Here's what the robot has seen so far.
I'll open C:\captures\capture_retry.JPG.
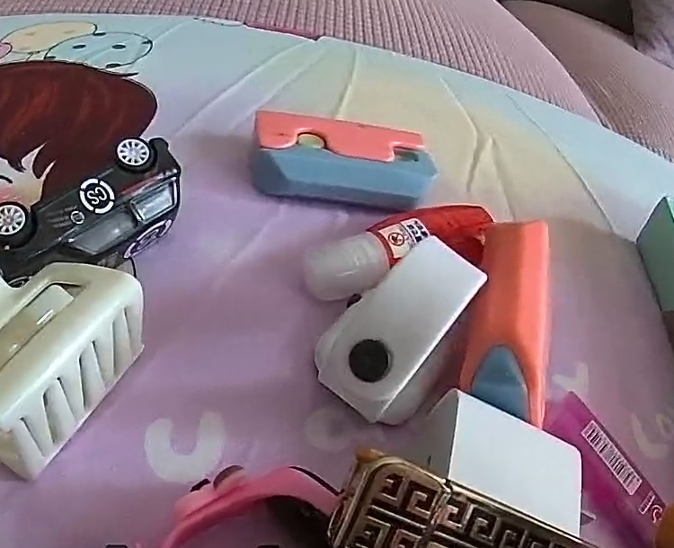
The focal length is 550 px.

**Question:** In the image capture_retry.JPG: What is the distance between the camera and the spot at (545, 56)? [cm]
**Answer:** 51.1cm from the camera.

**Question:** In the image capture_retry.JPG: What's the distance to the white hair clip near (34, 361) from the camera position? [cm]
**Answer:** 10.4cm or so.

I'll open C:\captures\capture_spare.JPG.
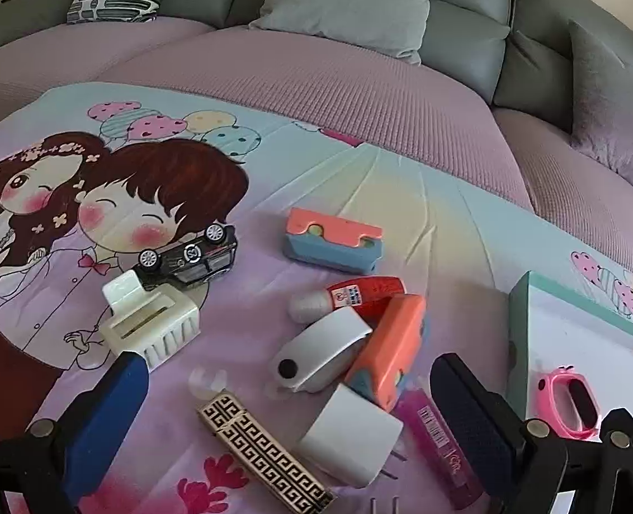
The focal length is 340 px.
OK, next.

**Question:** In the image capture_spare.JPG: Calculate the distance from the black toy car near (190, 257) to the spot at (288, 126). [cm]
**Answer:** Around 22.8cm.

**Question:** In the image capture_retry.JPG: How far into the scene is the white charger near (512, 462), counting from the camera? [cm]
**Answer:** Around 12.6cm.

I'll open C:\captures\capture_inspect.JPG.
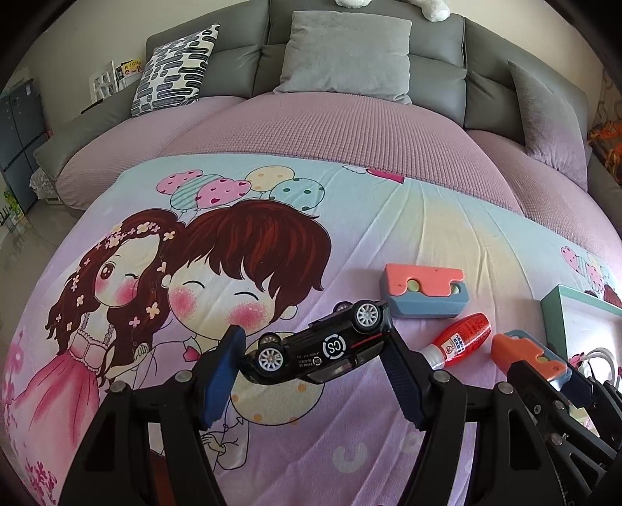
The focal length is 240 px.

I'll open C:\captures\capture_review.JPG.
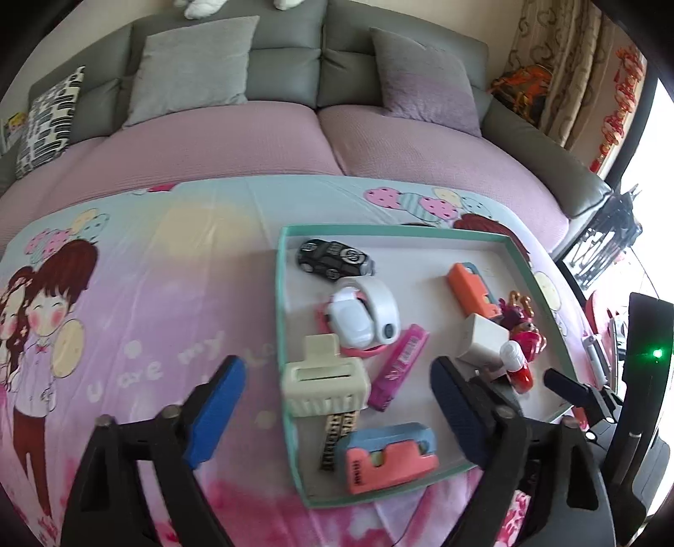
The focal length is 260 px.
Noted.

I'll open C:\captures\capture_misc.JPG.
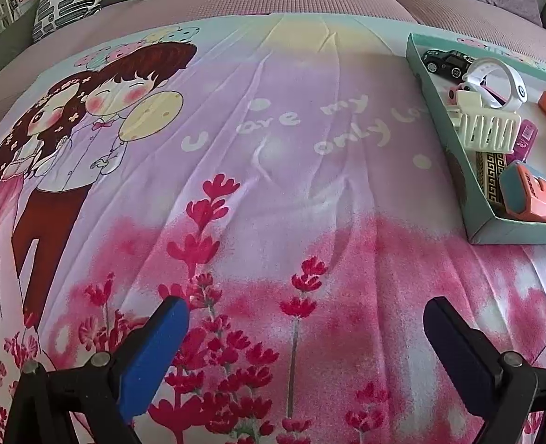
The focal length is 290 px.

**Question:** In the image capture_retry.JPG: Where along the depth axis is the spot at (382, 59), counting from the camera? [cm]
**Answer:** 33.1cm.

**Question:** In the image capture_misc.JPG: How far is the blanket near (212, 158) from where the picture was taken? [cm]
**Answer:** About 19.0cm from the camera.

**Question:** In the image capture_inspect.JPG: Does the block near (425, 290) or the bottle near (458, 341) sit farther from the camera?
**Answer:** It would be the block.

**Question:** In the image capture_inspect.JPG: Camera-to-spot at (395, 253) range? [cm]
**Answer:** It's roughly 19.7cm from the lens.

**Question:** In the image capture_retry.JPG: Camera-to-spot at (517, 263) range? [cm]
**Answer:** It's about 16.5cm away.

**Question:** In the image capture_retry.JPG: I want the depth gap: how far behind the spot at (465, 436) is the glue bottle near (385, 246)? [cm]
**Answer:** Just about 5.2cm.

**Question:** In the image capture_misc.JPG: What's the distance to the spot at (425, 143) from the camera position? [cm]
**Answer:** About 18.3cm from the camera.

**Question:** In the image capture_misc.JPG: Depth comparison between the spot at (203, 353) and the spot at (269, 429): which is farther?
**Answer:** That's the spot at (203, 353).

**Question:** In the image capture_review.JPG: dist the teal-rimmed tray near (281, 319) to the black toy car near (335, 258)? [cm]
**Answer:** ~7.4cm

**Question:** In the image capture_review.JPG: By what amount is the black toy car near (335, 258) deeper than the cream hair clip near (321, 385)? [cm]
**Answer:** That's about 8.0cm.

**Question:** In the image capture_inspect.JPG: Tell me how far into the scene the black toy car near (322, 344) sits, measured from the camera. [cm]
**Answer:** Roughly 9.2cm from the viewpoint.

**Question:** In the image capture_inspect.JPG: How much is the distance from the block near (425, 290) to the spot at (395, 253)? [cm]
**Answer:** Close to 5.0cm.

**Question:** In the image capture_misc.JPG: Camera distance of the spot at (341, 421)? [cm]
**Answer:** Its depth is about 9.9cm.

